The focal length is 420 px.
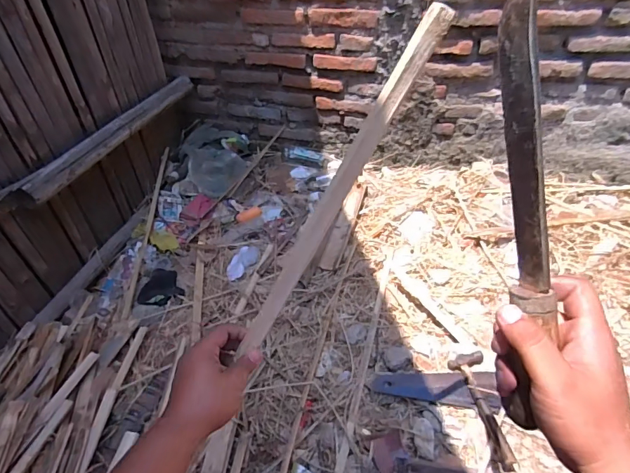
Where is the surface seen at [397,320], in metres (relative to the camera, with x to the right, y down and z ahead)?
(0.198, 0.204, 1.021)

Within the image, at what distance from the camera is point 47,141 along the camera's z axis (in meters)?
1.004

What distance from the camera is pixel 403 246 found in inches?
47.24

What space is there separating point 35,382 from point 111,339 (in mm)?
175

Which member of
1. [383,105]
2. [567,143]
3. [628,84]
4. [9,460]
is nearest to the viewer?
[383,105]

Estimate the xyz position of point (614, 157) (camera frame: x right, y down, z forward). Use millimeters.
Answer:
(956, -250, 1364)

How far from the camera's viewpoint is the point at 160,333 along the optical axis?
1.024 m

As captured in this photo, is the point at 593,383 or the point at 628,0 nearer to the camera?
the point at 593,383

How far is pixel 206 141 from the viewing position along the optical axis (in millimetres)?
1553

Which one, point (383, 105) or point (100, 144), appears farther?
point (100, 144)

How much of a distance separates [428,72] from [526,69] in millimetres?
1108

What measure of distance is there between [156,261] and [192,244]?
110 millimetres

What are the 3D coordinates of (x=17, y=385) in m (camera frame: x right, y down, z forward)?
(-0.598, 0.300, 0.843)

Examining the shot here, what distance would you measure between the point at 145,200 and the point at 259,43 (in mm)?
628

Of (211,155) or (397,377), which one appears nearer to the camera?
(397,377)

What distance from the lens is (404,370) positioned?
3.070 feet

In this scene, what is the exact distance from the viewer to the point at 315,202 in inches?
53.28

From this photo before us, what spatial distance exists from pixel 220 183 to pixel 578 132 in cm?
116.4

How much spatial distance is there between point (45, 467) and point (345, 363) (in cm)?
60.5

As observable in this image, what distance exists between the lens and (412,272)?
1.119 metres

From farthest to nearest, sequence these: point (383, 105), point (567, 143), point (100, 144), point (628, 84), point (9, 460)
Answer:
point (567, 143) > point (628, 84) > point (100, 144) > point (9, 460) > point (383, 105)

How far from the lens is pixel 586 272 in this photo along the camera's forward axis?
1077mm

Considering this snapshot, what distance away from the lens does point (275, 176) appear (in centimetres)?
147.7
